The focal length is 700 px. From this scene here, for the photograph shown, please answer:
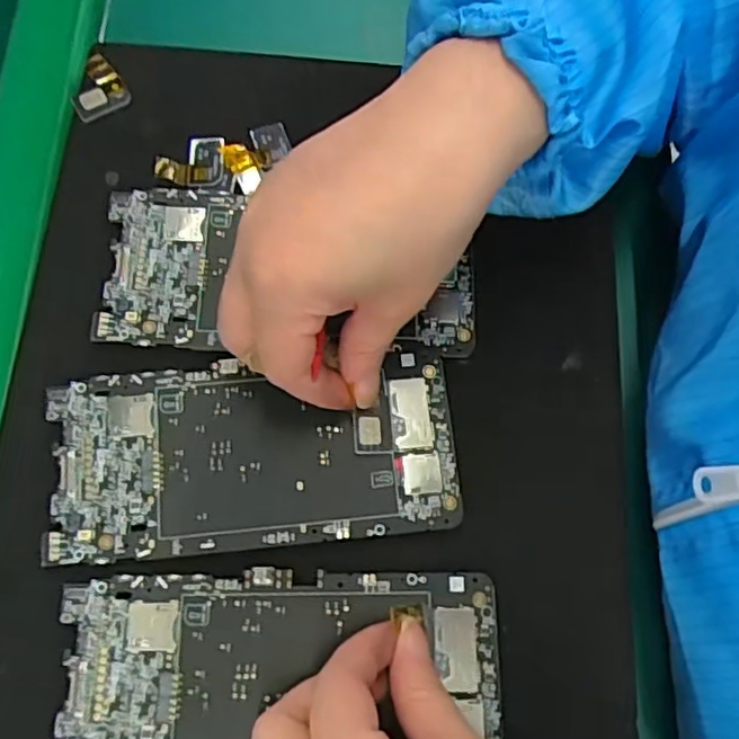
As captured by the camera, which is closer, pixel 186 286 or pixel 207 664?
pixel 207 664

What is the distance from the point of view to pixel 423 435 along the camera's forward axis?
27.7 centimetres

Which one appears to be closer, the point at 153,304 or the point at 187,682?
the point at 187,682

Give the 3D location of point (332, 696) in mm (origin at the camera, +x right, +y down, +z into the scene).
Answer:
(-11, 99, 212)

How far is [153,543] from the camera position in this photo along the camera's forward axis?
26.2cm

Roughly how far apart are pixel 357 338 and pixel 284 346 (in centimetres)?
3.6

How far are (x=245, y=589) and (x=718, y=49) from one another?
26.9 cm

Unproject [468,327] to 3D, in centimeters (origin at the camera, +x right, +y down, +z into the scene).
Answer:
(4.2, -1.8, 29.7)

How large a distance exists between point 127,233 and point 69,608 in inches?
6.04

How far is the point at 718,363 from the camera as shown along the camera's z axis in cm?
23.1

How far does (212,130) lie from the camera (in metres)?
0.325

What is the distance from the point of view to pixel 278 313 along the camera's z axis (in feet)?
0.715

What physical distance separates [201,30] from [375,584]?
348mm

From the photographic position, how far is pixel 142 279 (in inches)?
11.63

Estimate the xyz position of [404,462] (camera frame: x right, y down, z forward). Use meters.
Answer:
(0.014, 0.037, 0.275)

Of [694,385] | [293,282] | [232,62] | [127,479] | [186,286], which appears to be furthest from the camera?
[232,62]

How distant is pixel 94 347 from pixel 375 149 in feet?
0.477

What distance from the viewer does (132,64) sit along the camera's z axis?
0.335 m

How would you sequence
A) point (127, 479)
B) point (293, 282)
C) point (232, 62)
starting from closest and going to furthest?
point (293, 282) → point (127, 479) → point (232, 62)

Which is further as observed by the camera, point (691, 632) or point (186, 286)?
point (186, 286)

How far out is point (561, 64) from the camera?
21.5 cm

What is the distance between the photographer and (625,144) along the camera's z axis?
23.7cm

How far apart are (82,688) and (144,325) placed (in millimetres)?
138
